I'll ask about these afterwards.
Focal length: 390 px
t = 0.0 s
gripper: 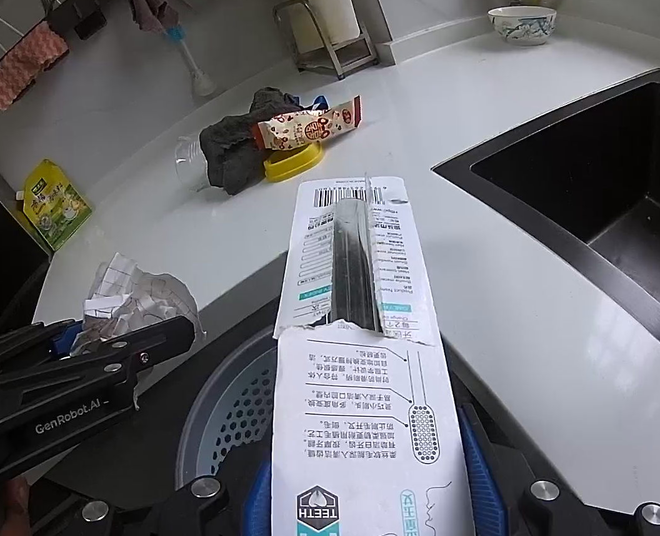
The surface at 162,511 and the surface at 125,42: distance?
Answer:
They're about 83.8 centimeters apart.
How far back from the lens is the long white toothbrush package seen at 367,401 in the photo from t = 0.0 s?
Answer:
It's about 10.1 centimeters away.
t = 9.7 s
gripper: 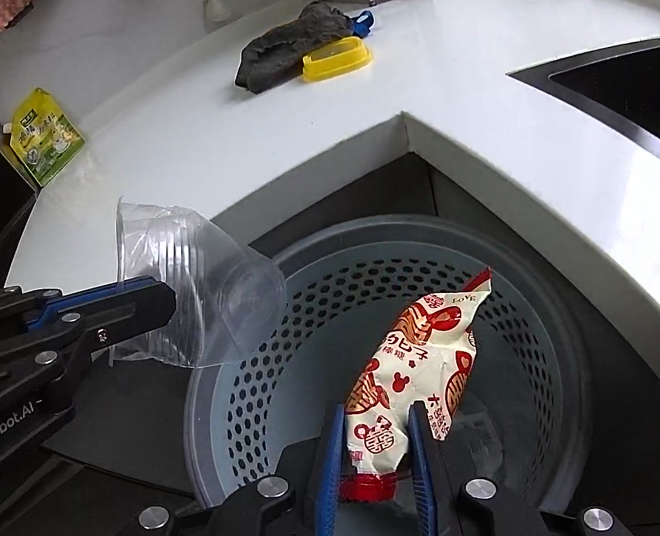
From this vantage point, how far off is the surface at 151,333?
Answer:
The surface at 151,333 sits about 14.9 centimeters away.
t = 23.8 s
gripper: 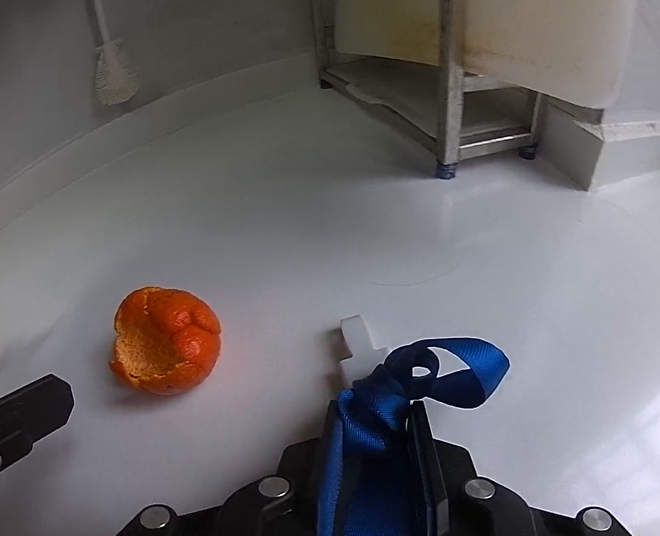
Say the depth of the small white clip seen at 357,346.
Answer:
The camera is 13.9 centimeters from the small white clip seen at 357,346.
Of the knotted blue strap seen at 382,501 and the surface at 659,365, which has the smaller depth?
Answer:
Should be the knotted blue strap seen at 382,501.
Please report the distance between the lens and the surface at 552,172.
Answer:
About 22.1 centimeters.
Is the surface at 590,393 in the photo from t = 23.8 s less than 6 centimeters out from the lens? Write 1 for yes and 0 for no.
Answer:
0
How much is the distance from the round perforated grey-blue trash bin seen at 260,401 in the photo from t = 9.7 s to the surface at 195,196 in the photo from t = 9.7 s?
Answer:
About 17.9 centimeters, straight-line.
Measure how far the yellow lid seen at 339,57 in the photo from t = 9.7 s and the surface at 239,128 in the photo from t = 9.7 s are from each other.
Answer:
It comes to 11.4 centimeters.
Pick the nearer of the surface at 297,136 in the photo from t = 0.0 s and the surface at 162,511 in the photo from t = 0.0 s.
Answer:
It's the surface at 162,511 in the photo from t = 0.0 s.
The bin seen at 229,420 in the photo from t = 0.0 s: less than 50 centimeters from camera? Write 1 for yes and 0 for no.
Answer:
1
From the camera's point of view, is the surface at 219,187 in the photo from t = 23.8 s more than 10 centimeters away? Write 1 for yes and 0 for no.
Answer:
1
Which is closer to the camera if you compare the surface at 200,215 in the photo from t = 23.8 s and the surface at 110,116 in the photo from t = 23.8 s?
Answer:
Should be the surface at 200,215 in the photo from t = 23.8 s.
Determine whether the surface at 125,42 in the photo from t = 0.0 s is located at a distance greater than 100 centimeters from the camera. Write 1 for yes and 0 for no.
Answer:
0
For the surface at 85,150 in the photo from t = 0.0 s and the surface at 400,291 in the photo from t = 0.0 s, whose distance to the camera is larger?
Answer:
I'd go with the surface at 85,150 in the photo from t = 0.0 s.
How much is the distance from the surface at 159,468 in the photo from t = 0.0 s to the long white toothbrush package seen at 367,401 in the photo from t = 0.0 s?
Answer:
44.5 centimeters
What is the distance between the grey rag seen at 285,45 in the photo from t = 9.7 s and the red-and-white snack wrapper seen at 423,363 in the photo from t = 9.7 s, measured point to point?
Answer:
They're about 38.0 centimeters apart.
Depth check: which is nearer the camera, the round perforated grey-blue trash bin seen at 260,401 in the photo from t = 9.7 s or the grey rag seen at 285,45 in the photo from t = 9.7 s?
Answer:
Should be the round perforated grey-blue trash bin.
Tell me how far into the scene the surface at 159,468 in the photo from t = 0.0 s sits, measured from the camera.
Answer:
Around 41.3 centimeters.
